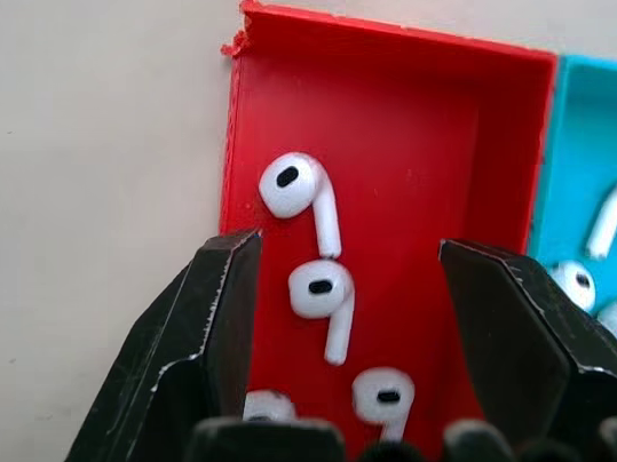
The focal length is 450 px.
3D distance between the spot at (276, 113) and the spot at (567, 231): 3.7 inches
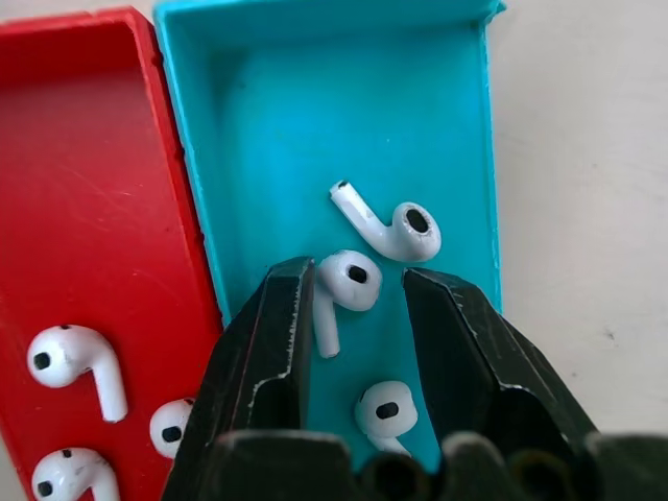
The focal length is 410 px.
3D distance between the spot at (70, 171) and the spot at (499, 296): 4.6 inches
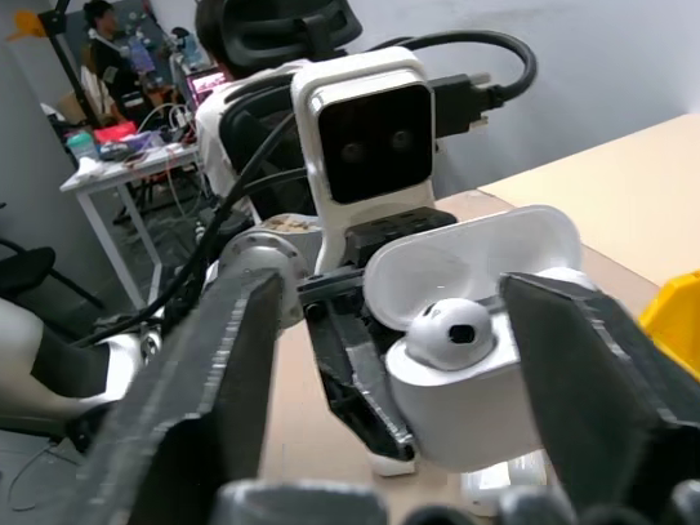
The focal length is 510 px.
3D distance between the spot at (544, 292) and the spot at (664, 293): 11.5 inches
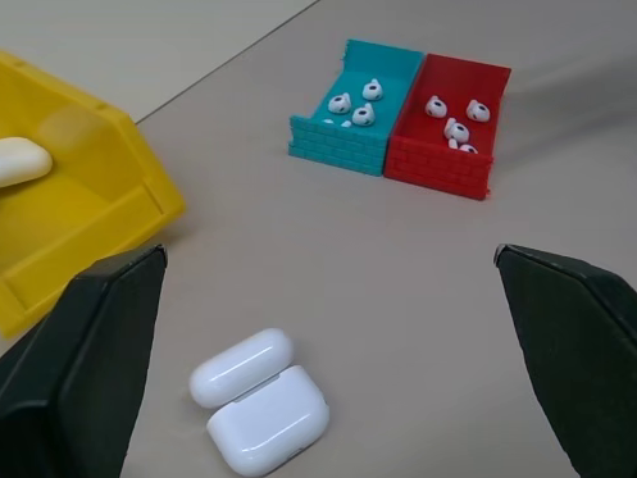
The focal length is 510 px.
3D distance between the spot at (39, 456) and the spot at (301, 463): 6.4 inches
